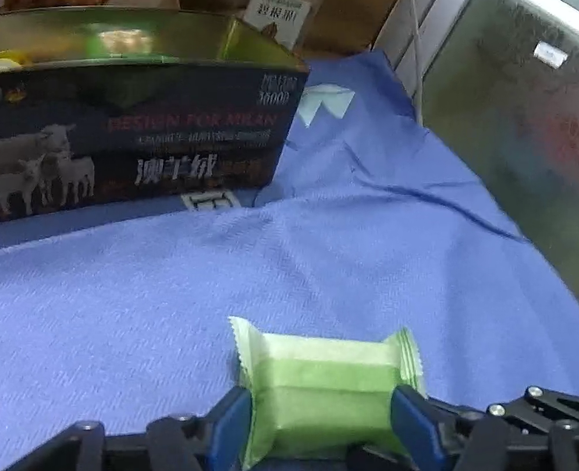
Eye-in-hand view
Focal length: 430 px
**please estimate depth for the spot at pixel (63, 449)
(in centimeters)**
Roughly 7.6 centimeters.

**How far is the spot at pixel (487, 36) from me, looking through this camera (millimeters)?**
Roughly 481 millimeters.

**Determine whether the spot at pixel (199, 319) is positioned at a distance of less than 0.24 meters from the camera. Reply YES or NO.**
YES.

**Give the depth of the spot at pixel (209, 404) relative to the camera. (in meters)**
Roughly 0.164 meters.

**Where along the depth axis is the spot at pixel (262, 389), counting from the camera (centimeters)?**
Roughly 15.1 centimeters.

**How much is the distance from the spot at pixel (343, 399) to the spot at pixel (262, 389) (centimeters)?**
Roughly 3.0 centimeters.

